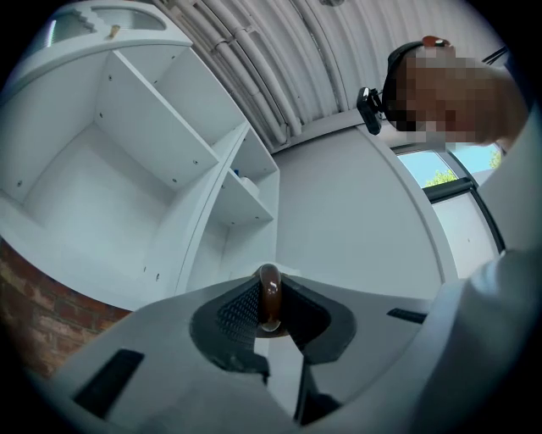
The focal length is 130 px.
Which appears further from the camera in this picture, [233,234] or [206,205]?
[233,234]

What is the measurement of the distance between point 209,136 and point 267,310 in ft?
2.26

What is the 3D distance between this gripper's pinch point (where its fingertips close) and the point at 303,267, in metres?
0.64

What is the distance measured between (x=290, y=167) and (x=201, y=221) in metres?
1.14

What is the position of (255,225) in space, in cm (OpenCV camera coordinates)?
(-6.4, 4.0, 52.8)

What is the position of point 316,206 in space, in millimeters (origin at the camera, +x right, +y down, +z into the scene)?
(311, -63, 839)

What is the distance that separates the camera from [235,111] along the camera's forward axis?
428mm

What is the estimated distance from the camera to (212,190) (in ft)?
0.86

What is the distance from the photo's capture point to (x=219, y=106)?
406 millimetres

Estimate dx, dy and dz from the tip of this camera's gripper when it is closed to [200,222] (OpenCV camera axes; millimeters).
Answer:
(-139, -41, 110)

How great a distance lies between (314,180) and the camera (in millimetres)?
962

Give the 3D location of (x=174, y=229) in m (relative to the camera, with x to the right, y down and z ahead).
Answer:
(-0.208, 0.030, 0.236)

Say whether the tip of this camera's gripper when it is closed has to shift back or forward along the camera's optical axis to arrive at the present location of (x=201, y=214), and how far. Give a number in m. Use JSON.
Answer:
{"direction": "forward", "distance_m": 0.115}

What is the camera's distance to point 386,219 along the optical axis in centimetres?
56.2

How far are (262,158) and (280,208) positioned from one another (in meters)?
0.46

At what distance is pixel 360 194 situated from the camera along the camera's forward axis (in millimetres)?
715

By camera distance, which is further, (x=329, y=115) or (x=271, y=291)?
(x=329, y=115)

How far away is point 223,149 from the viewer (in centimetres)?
35.1

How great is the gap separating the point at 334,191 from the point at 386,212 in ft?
1.18

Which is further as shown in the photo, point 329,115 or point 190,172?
point 329,115

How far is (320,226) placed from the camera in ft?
2.47

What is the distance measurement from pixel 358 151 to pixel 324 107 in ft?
2.30

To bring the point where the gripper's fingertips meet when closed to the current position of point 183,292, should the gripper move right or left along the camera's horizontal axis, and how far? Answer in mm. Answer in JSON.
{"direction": "left", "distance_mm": 144}

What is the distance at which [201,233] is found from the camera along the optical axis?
215mm

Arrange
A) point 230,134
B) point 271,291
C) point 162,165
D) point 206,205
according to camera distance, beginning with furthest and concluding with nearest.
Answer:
point 230,134
point 162,165
point 206,205
point 271,291

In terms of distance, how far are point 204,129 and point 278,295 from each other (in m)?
0.69

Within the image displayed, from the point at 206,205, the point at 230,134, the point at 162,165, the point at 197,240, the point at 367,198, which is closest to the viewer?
the point at 197,240
